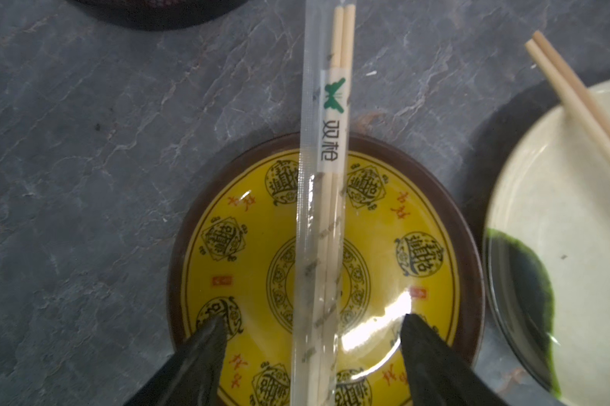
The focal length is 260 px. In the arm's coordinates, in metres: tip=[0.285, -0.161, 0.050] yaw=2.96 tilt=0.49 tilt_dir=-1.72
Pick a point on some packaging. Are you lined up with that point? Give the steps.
Packaging: pixel (323, 284)
Spot straight below the gripper: (313, 299)
Gap right in the picture ≈ 0.004 m
Gap up in the picture ≈ 0.006 m
Picture right, in the arm's axes = (cos(yaw), sin(yaw)) = (cos(2.96), sin(2.96)) = (-0.984, 0.181)
Picture up, in the arm's axes = (-sin(yaw), cos(yaw)) = (-0.181, -0.984)
Move = gap right * picture right + gap up * picture up = 0.004 * (-0.984, 0.181) + 0.006 * (-0.181, -0.984) = (-0.005, -0.005) m
Goal = tip + move = (0.285, -0.161) + (-0.005, -0.005) = (0.280, -0.166) m
Distance to move = sqrt((-0.005)^2 + (-0.005)^2) = 0.007 m
Lined up (within 0.02 m)? 0.007 < 0.02, so yes
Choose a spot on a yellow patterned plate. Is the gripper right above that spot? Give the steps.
Yellow patterned plate: pixel (410, 255)
Spot straight below the gripper: (313, 299)
Gap right in the picture ≈ 0.049 m
Gap up in the picture ≈ 0.014 m
Picture right, in the arm's axes = (cos(yaw), sin(yaw)) = (cos(2.96), sin(2.96)) = (-0.984, 0.181)
Picture up, in the arm's axes = (-sin(yaw), cos(yaw)) = (-0.181, -0.984)
Move = gap right * picture right + gap up * picture up = 0.049 * (-0.984, 0.181) + 0.014 * (-0.181, -0.984) = (-0.051, -0.005) m
Goal = tip + move = (0.285, -0.161) + (-0.051, -0.005) = (0.234, -0.166) m
Distance to move = sqrt((-0.051)^2 + (-0.005)^2) = 0.051 m
Lined up (within 0.02 m)? 0.051 >= 0.02, so no
